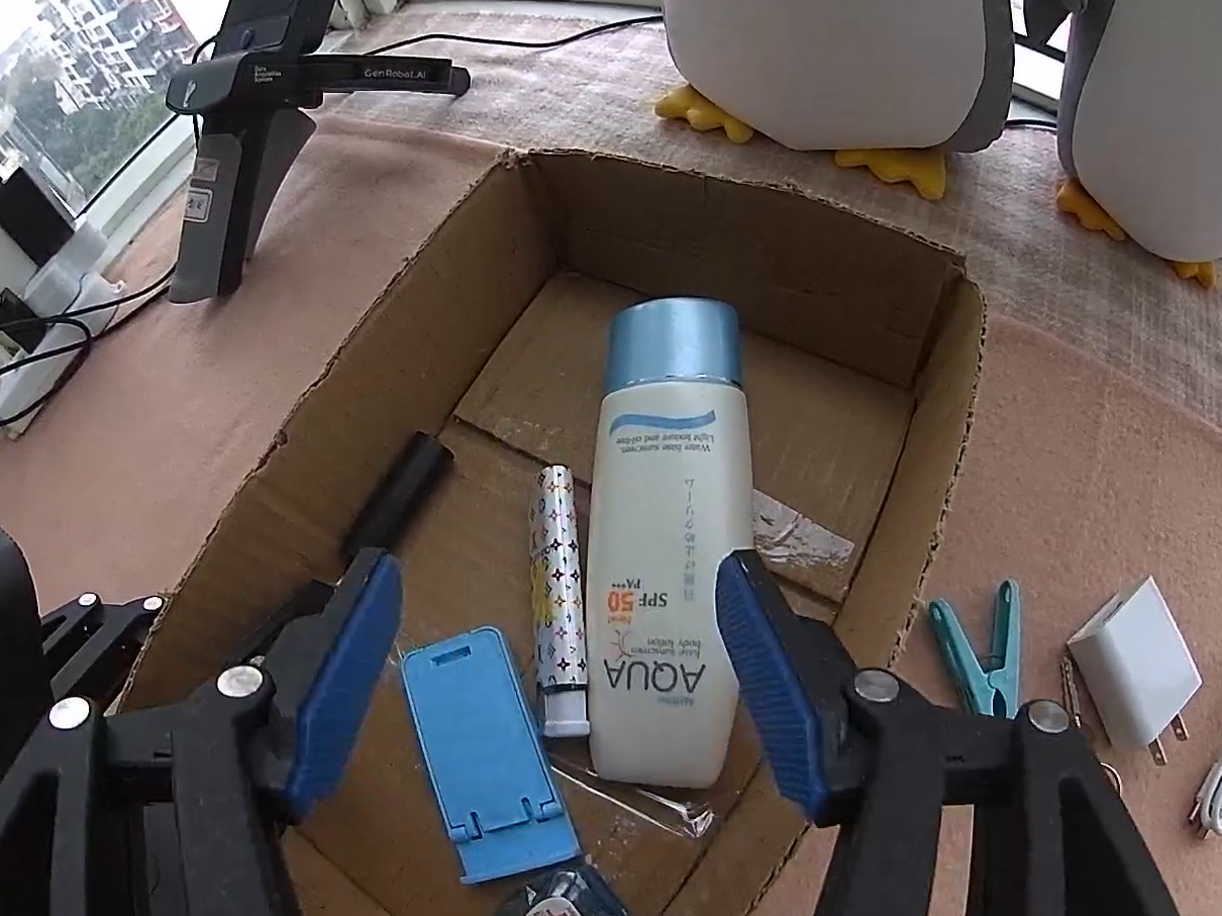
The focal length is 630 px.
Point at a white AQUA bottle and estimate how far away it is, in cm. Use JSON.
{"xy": [671, 577], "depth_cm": 15.9}
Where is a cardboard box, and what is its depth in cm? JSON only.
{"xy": [954, 425], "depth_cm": 13.2}
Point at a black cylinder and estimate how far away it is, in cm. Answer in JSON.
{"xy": [403, 501], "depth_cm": 21.0}
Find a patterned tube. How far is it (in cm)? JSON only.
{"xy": [559, 597], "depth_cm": 17.9}
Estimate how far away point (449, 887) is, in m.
0.150
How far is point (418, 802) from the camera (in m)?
0.167
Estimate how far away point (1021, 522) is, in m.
0.167
